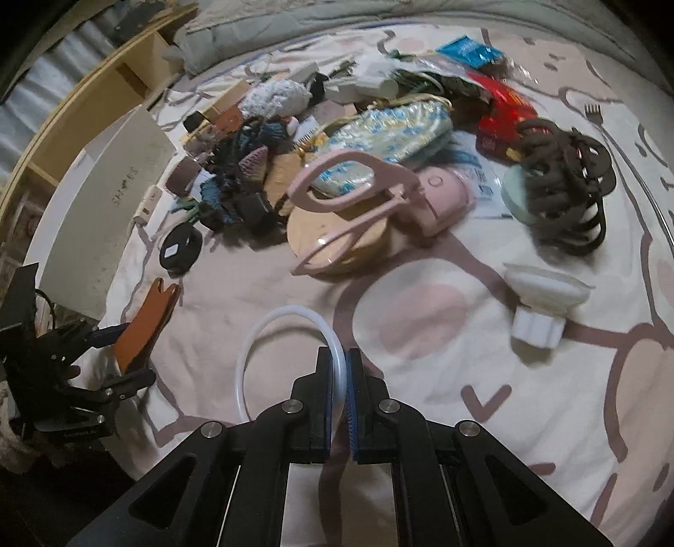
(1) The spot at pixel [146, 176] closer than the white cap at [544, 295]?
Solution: no
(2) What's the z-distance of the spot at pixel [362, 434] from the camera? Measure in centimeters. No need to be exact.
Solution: 7 centimeters
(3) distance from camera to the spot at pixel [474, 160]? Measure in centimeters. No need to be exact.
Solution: 16 centimeters
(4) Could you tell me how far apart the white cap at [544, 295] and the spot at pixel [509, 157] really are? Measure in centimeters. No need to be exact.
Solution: 12 centimeters
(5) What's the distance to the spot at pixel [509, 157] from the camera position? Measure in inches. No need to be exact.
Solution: 6 inches
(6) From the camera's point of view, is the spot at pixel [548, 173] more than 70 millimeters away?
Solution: yes
